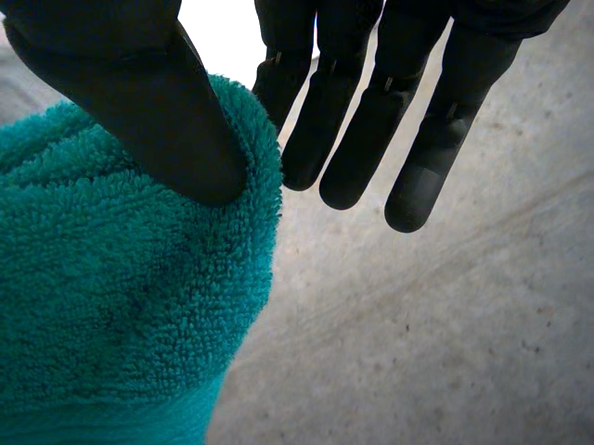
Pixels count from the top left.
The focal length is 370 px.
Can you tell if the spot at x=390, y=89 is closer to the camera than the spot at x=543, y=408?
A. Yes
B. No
A

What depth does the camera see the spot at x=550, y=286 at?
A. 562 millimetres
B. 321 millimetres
A

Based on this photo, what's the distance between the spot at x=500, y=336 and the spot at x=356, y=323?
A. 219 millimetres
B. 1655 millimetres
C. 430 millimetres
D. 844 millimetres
A

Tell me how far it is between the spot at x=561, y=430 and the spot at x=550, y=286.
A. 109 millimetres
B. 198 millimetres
B

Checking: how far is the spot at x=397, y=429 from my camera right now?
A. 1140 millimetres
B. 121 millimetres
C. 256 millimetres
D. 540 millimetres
D

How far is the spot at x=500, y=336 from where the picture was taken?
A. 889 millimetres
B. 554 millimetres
B

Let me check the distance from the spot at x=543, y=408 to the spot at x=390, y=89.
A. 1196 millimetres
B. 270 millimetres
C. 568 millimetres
C

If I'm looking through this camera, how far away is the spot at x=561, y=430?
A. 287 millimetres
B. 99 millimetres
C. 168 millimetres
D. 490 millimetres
D

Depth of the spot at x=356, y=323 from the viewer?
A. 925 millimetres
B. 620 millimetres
B

